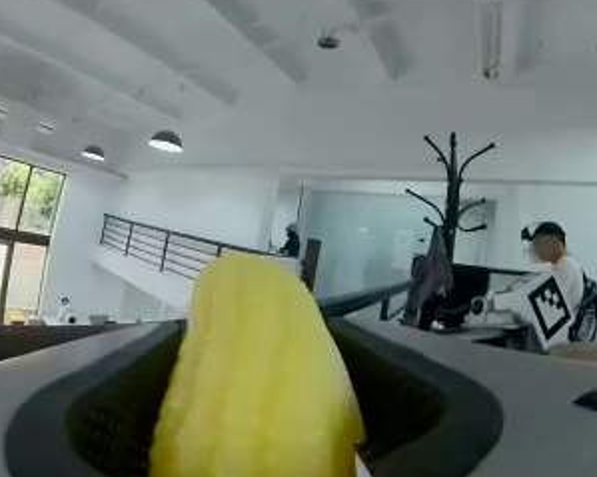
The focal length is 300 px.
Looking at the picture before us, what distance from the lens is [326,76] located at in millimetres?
4037

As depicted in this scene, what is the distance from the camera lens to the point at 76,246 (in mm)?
5940

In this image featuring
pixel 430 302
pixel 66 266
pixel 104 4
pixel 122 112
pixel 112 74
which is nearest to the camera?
pixel 430 302

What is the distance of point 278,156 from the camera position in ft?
15.163

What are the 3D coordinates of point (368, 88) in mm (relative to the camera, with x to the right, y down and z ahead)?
(1051, -2084, 3944)

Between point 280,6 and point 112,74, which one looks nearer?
point 280,6

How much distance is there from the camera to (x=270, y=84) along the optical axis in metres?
4.391

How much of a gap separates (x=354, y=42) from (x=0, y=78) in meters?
6.173

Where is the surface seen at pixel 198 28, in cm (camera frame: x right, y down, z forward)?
(-122.4, -265.0, 309.2)

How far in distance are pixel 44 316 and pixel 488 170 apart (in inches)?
344.11

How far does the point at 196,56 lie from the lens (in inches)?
147.58

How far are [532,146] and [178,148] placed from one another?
4.596 metres

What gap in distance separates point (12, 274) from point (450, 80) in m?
9.127

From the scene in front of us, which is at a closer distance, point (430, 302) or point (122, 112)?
point (430, 302)

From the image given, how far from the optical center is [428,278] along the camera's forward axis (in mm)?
1073

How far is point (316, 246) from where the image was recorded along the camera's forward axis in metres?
4.144

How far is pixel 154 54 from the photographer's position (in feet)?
11.190
